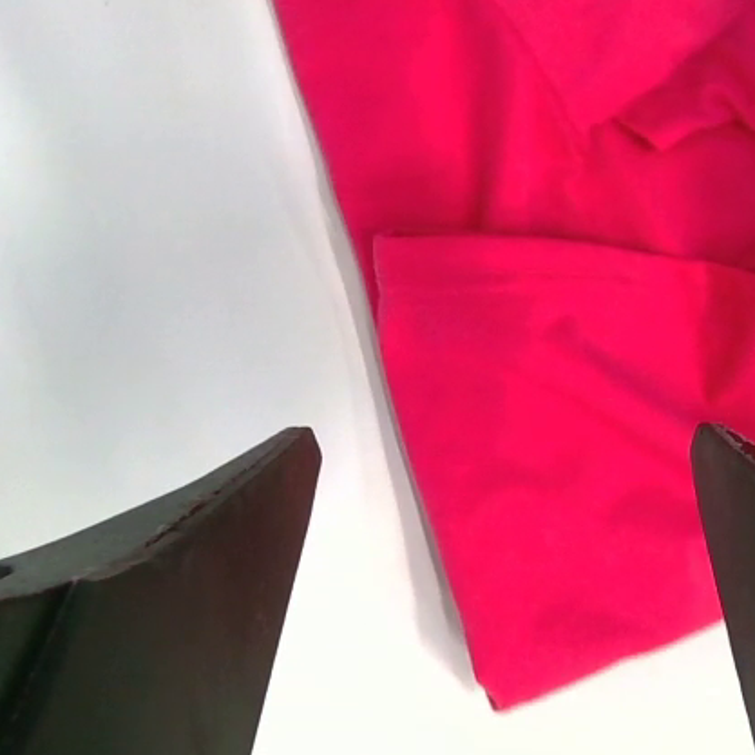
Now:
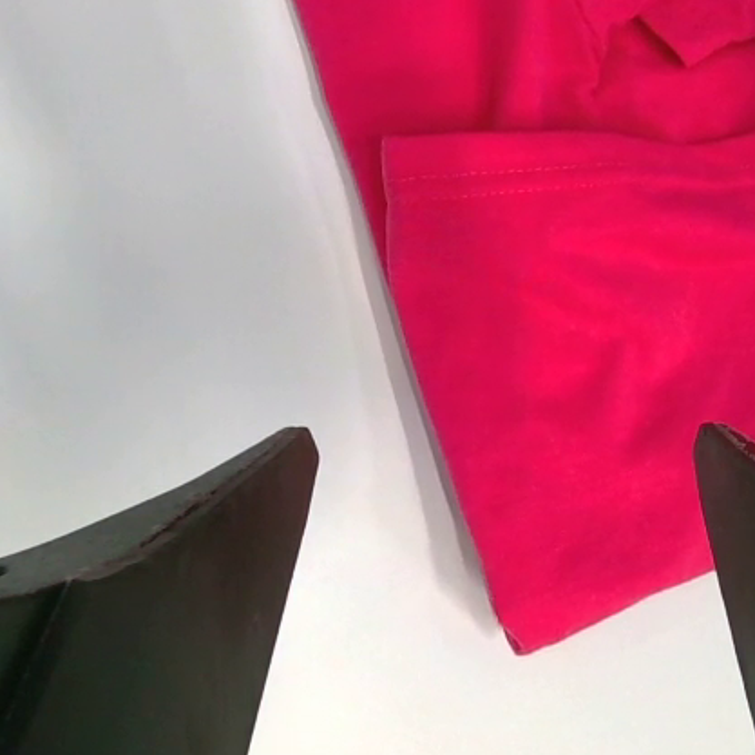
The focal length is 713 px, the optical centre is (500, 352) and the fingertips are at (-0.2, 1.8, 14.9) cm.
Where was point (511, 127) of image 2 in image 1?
[497, 228]
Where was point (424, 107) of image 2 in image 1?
[417, 203]
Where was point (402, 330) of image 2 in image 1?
[393, 405]
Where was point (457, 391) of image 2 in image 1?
[443, 461]
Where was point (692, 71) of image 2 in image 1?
[665, 160]
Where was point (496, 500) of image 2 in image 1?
[477, 562]
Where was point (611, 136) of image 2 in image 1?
[590, 244]
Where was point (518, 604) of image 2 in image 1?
[496, 661]
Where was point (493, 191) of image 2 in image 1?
[479, 288]
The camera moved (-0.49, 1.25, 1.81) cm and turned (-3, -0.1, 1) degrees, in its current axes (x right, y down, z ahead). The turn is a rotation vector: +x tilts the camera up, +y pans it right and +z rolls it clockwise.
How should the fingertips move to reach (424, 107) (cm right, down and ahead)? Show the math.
Same point in image 1: (417, 203)
Lens distortion: small
With the camera's turn undone = (417, 203) rotated by (3, 0.1, -1) degrees = (414, 165)
Parallax in y = 165 - 107 = 58 px
Pixels from centre = 165 - 352 = -187 px
Depth = (focal length × move down - pixels from centre × move ahead) / parallax = (713 × 1.25 - (-187) × 1.81) / 58 = (891.25 - (-338.47)) / 58 = 1229.72 / 58 = 21.2 cm
Right of the camera = (x - centre x) × depth / focal length = (424 - 500) × 21.2 / 713 = -2.3 cm
Down from the camera = (y - centre y) × depth / focal length = (107 - 352) × 21.2 / 713 = -7.3 cm
Offset = (right, down, depth) - fingertips = (-2.3, -7.3, 21.2) - (-0.2, 1.8, 14.9) = (-2.1, -9.1, 6.3) cm
Between the fingers? no
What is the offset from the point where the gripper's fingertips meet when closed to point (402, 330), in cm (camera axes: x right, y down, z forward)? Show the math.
Same point in image 1: (393, 405)
Lens distortion: small
With the camera's turn undone = (393, 405) rotated by (3, 0.1, -1) degrees = (395, 369)
Parallax in y = 369 - 330 = 39 px
Pixels from centre = 369 - 352 = 17 px
Depth = (focal length × move down - pixels from centre × move ahead) / parallax = (713 × 1.25 - 17 × 1.81) / 39 = (891.25 - 30.77) / 39 = 860.48 / 39 = 22.1 cm
Right of the camera = (x - centre x) × depth / focal length = (402 - 500) × 22.1 / 713 = -3.0 cm
Down from the camera = (y - centre y) × depth / focal length = (330 - 352) × 22.1 / 713 = -0.7 cm
Offset = (right, down, depth) - fingertips = (-3.0, -0.7, 22.1) - (-0.2, 1.8, 14.9) = (-2.8, -2.5, 7.2) cm
Between the fingers? no
